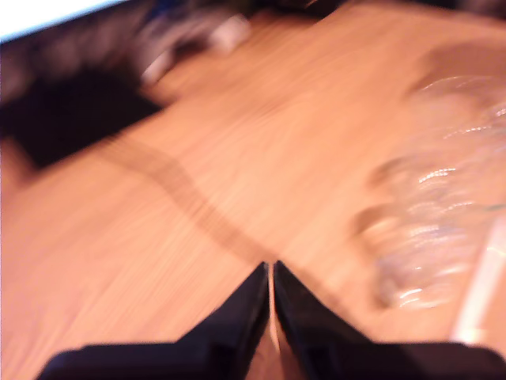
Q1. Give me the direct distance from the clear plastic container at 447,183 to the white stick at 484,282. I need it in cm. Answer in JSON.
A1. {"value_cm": 10.2}

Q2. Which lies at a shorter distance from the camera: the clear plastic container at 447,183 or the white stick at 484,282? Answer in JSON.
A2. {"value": "white stick"}

